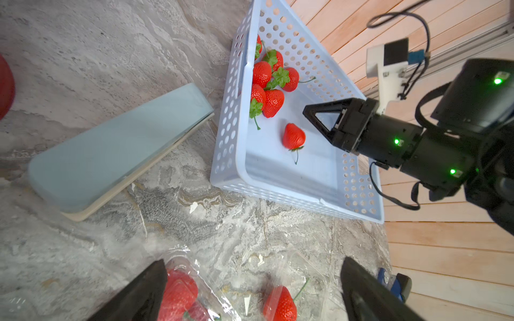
(1) how far to the container at (x=322, y=185) from the fingertips
Round it.
Solution: 12in.
